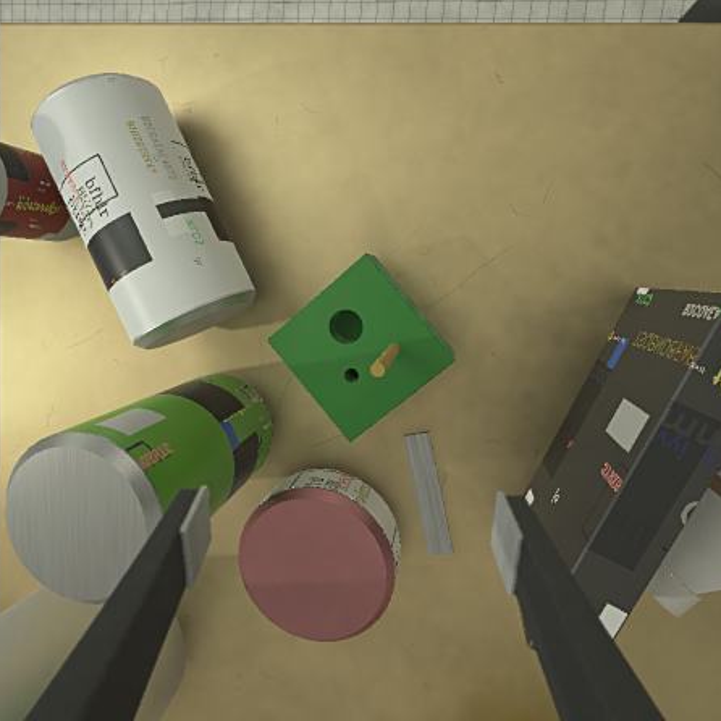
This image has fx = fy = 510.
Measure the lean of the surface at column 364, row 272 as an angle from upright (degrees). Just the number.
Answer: 89
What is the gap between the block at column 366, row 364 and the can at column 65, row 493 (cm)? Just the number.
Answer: 3
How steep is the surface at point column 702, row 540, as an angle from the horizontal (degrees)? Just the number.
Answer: 43
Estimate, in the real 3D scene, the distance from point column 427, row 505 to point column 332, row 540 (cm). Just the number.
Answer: 6
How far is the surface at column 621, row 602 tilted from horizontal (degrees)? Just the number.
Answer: 0
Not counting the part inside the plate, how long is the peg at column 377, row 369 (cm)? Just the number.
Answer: 6
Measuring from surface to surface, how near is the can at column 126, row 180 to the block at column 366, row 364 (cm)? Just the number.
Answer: 2
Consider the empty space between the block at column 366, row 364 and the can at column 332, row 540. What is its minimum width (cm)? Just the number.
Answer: 3
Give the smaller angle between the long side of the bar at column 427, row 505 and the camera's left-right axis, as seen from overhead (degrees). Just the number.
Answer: 78
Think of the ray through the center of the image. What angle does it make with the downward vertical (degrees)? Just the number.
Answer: 14
